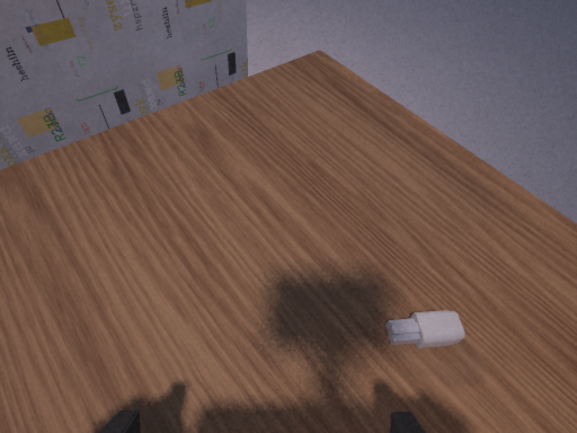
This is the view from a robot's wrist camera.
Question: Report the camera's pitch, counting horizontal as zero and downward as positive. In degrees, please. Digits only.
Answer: 53

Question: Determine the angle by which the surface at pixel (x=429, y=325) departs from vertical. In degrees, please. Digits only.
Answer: 90

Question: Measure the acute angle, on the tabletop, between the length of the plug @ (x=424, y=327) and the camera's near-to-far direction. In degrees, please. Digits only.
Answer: 80

